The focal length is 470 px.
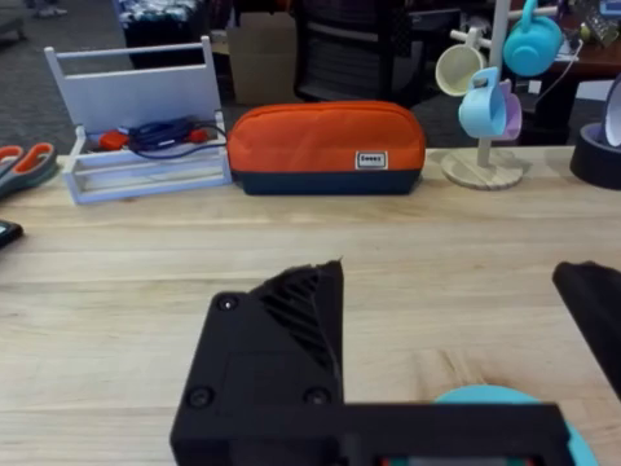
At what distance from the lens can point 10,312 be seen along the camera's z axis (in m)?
0.433

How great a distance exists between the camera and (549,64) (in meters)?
0.491

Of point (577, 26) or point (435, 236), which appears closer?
point (435, 236)

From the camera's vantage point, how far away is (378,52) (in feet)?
5.909

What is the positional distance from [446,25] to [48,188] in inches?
65.78

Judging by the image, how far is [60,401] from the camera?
1.156 ft

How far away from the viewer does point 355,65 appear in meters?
1.896

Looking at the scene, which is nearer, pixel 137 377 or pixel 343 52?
pixel 137 377

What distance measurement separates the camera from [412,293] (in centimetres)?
42.0

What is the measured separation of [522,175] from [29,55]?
5018mm

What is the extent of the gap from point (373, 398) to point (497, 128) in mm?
329

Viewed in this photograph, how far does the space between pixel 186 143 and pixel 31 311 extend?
0.913 ft

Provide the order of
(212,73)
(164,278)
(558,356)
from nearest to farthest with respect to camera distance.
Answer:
(558,356)
(164,278)
(212,73)

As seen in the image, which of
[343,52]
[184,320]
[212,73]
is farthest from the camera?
[343,52]

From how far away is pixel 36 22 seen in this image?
5540mm

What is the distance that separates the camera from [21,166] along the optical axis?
618 mm

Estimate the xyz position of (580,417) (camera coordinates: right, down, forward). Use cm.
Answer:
(18.5, 12.7, 31.1)

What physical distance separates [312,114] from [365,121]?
0.199 ft

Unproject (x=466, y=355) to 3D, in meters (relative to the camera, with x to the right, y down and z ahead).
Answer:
(0.122, 0.096, 0.361)

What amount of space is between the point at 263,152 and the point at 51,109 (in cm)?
335.5

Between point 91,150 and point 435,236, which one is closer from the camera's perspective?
point 435,236

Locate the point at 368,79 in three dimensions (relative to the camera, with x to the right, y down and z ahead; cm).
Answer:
(23.2, -61.3, 187.9)

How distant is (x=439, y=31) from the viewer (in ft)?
5.956
